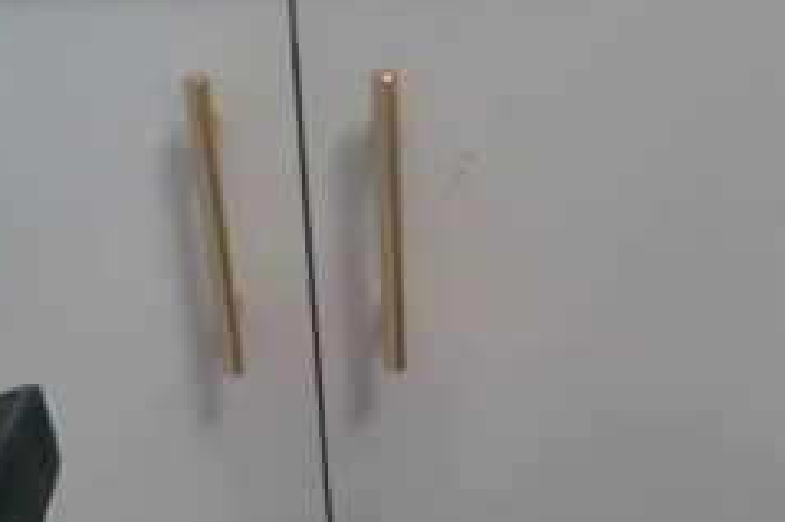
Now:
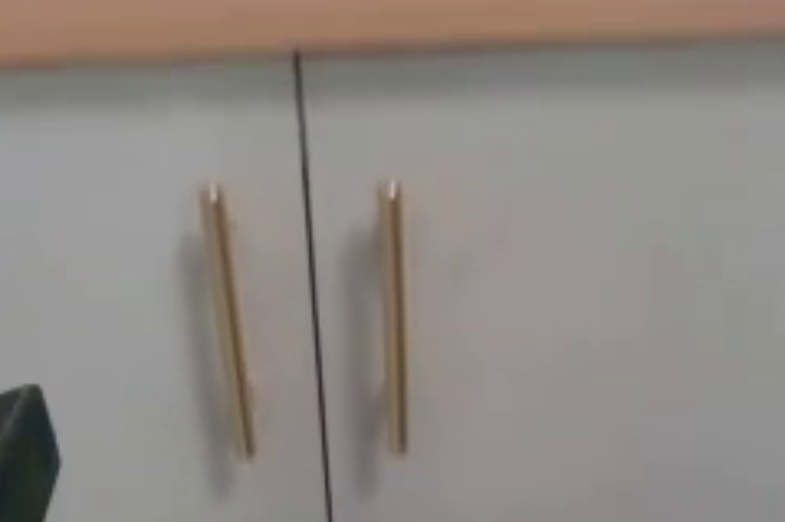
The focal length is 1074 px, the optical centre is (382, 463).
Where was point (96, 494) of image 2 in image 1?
[79, 421]
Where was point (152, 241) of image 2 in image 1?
[136, 141]
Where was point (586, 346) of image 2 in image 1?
[593, 259]
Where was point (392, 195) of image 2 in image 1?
[388, 84]
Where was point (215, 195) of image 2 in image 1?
[201, 87]
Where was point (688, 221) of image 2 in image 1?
[701, 121]
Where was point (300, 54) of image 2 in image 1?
out of view
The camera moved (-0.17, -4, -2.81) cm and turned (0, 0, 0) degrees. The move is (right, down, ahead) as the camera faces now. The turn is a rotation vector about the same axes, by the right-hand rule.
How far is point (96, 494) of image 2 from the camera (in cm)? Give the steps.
Same point in image 1: (79, 421)
Lens distortion: small
With the camera's turn undone = (79, 421) rotated by (0, 0, 0) degrees = (79, 421)
Parallax in y = 421 - 494 = -73 px
Pixels from centre = 421 - 463 = -42 px
Depth = (focal length * move down - pixels from centre * move ahead) / parallax = (1074 * (-4) - (-42) * (-2.81)) / (-73) = (-4296 - 118.02) / (-73) = -4414.02 / (-73) = 60.5 cm
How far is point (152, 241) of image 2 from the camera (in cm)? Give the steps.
Same point in image 1: (136, 141)
Lens distortion: small
With the camera's turn undone = (136, 141) rotated by (0, 0, 0) degrees = (136, 141)
Parallax in y = 141 - 241 = -100 px
Pixels from centre = 141 - 463 = -322 px
Depth = (focal length * move down - pixels from centre * move ahead) / parallax = (1074 * (-4) - (-322) * (-2.81)) / (-100) = (-4296 - 904.82) / (-100) = -5200.82 / (-100) = 52.0 cm
